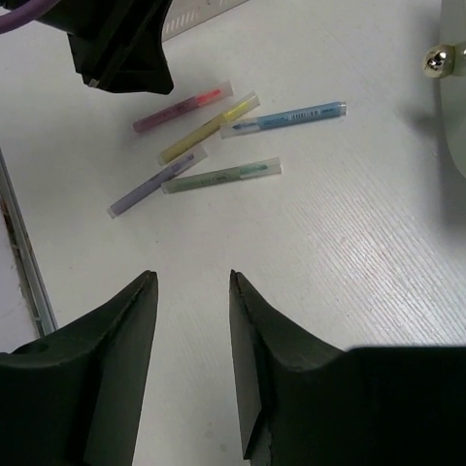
Operator: Pushing the yellow pen @ (250, 101) away from the blue pen @ (337, 109): left or right, camera view?
Robot: Left.
Operator: For someone behind the camera facing the same way, is the blue pen @ (337, 109) on their left-hand side?
Robot: No.
